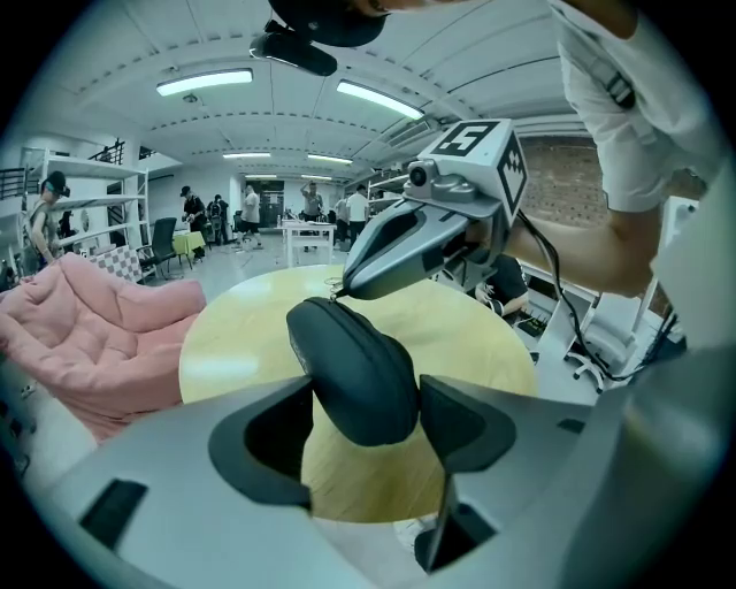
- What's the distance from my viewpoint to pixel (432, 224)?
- It's 12.5 centimeters away.
